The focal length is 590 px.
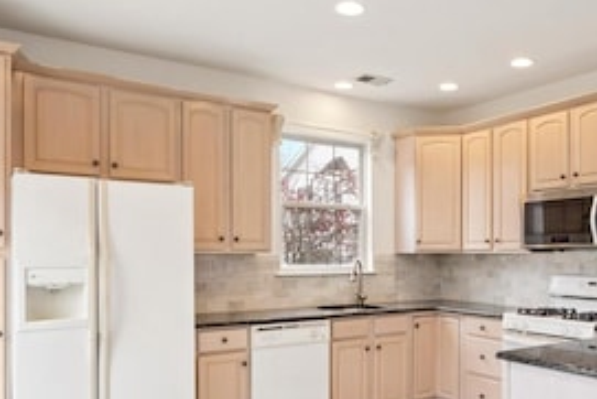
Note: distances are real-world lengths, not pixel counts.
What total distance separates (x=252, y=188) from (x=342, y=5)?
60.3 inches

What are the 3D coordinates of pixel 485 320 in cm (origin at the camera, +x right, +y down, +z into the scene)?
(146, 94, 431)

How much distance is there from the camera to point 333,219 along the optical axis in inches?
202

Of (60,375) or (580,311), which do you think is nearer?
(60,375)

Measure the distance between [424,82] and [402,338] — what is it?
6.72 ft

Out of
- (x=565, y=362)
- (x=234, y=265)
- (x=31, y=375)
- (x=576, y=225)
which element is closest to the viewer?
(x=565, y=362)

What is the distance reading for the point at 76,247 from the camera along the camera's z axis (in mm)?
3374

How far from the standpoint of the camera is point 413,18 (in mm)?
3444

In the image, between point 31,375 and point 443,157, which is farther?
point 443,157

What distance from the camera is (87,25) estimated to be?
3872 mm

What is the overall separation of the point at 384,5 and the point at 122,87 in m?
1.74

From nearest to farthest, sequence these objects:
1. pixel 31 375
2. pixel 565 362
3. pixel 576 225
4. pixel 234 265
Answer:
pixel 565 362, pixel 31 375, pixel 576 225, pixel 234 265

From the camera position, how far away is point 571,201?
3897 millimetres

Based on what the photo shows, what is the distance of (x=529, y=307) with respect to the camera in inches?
178

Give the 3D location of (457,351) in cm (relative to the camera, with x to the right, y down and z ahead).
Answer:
(129, 123, 448)

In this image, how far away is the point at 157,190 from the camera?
361 centimetres

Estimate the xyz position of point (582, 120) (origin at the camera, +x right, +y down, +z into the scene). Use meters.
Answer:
(2.00, -0.54, 3.91)

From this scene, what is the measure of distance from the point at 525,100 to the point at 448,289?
1881 mm

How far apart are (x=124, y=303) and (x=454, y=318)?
252 cm

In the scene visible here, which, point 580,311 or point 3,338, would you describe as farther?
point 580,311

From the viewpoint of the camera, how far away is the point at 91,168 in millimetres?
3859

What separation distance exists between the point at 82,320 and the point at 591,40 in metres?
3.45

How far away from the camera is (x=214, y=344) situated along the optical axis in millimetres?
3872
